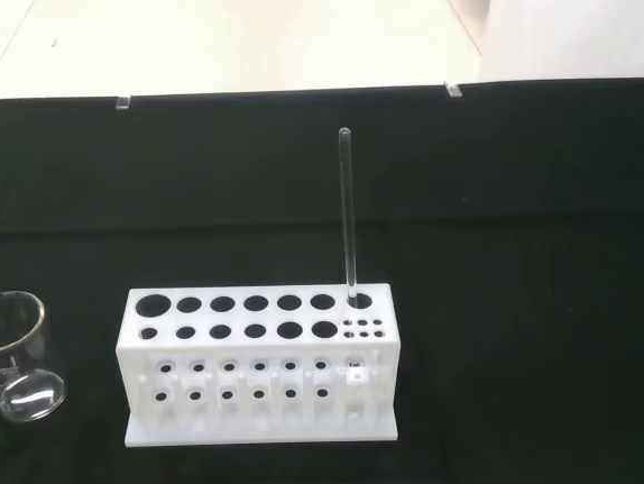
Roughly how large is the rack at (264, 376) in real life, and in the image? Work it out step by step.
Physical size ≈ 22.8 cm
Edge pixels: (120, 368), (398, 361)
Size in the image = √((398 - 120)² + (368 - 361)²) = 278 px
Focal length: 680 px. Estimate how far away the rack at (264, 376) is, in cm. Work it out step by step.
Depth = focal length · physical size / size in the image = 680 · 22.8 / 278 = 55.8 cm
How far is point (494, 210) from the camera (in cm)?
82.5
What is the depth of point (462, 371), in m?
0.640
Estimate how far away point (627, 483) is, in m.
0.552
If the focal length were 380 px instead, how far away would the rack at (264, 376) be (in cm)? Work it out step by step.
Depth = focal length · physical size / size in the image = 380 · 22.8 / 278 = 31.2 cm
